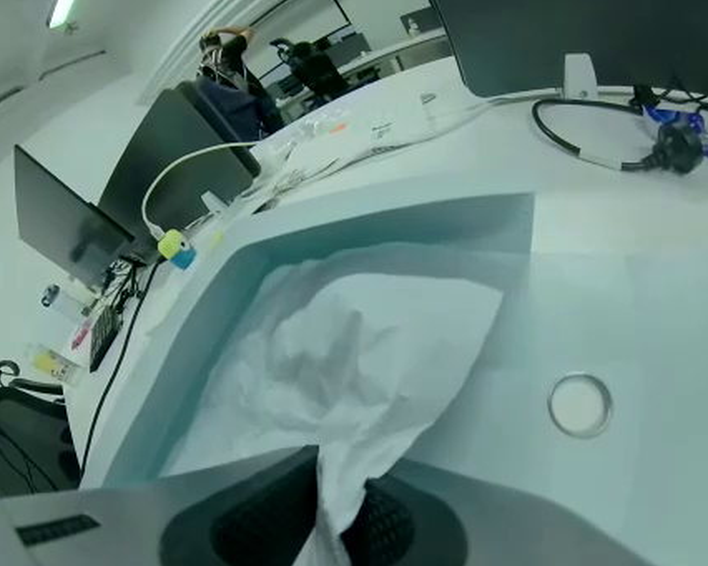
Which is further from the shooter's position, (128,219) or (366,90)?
(366,90)

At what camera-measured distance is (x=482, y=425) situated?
94 mm

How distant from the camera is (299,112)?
117.57 inches

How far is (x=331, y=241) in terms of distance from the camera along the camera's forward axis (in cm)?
16.3

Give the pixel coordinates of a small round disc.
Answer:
(579, 405)

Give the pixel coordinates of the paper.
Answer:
(356, 337)

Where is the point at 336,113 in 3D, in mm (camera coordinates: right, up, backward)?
(-37, 471, -645)

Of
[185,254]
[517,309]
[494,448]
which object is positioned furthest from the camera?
[185,254]

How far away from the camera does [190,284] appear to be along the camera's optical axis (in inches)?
6.98

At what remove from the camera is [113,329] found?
1.436 feet

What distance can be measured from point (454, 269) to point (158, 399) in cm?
20.7

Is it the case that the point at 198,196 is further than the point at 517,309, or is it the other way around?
the point at 198,196

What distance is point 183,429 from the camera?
0.472ft

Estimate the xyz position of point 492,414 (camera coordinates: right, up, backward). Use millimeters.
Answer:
(63, -55, -95)

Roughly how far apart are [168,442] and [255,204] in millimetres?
394

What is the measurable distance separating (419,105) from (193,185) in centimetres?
46.7

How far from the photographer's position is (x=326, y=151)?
0.393m

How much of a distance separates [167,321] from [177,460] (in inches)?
4.33

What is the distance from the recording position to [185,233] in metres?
0.606
